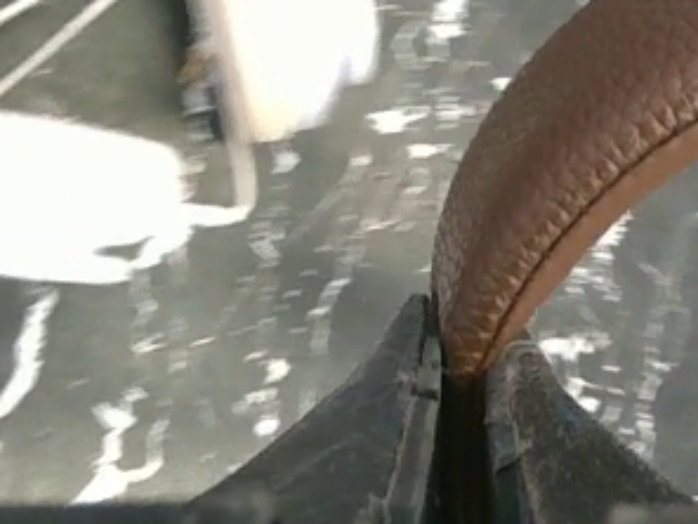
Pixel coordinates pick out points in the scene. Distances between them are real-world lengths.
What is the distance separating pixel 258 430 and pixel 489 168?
31.1 cm

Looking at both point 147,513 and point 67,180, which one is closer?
point 147,513

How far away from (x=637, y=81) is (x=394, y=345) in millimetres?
43

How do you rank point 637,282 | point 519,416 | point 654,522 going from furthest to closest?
point 637,282, point 519,416, point 654,522

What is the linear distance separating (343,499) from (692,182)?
426mm

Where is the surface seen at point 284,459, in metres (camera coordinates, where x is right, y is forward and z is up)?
(-0.005, 0.091, -0.017)

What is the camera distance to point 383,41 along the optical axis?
413 mm

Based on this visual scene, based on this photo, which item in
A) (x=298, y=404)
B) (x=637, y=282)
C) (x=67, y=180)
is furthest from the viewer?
(x=637, y=282)

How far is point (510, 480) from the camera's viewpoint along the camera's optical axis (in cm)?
8.3

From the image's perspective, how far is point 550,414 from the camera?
0.321 feet

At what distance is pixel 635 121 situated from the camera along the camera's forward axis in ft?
0.33

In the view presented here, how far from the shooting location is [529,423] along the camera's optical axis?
0.315 ft

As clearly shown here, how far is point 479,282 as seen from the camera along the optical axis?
0.11 m

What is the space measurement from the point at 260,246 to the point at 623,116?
31.2 centimetres

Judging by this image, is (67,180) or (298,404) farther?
(298,404)

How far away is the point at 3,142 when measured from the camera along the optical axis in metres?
0.30

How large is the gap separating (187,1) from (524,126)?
11.78 inches

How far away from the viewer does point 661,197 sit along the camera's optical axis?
464 mm

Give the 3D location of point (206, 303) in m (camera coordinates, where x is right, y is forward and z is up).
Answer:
(-0.053, 0.402, -0.015)

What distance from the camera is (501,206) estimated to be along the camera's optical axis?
110 mm

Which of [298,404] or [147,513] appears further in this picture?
[298,404]

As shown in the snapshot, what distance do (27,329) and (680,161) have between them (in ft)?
1.05

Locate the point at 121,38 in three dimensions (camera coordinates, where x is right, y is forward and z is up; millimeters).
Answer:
(-82, 382, 82)
